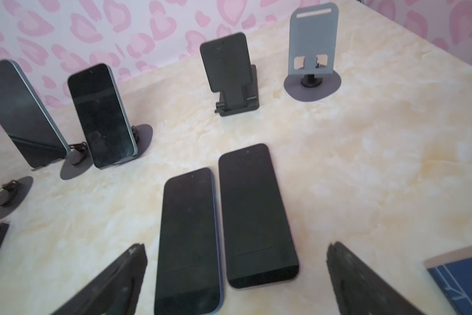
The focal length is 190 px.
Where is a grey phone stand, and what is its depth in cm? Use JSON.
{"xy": [313, 83], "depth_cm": 30.3}
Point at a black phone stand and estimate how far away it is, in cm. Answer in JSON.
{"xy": [231, 74], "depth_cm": 28.8}
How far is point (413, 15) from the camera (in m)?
0.365
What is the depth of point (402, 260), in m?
0.161
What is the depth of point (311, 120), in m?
0.271
